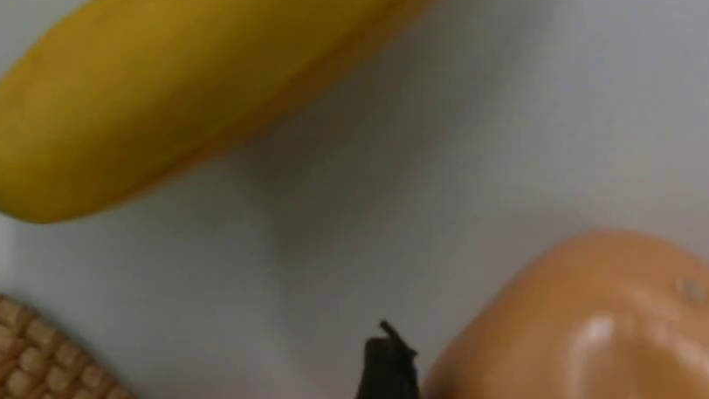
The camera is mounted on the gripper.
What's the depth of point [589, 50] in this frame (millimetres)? It's roughly 120 mm from the lens.
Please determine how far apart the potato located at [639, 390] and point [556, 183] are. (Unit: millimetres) Around 41 mm.
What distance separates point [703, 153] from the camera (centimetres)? Somewhere near 12.0 cm.
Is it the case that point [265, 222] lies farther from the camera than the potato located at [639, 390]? yes
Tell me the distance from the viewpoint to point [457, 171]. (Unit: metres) The camera is 0.133 m from point [457, 171].
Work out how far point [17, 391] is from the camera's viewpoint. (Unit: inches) Its depth is about 5.9 in.
